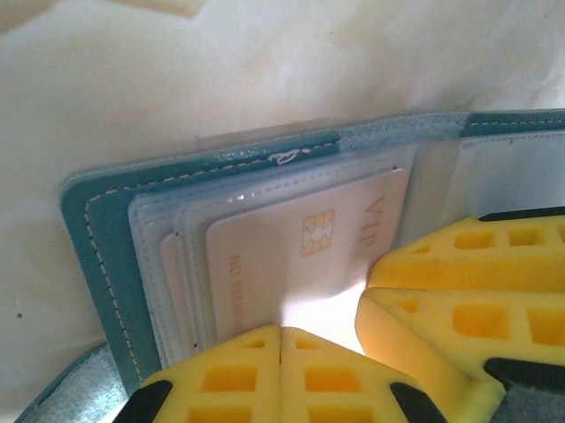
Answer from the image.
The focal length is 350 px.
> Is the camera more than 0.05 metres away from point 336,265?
yes
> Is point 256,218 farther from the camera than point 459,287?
no
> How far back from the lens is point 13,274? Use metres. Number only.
0.061
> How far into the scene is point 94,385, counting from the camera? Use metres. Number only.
0.077
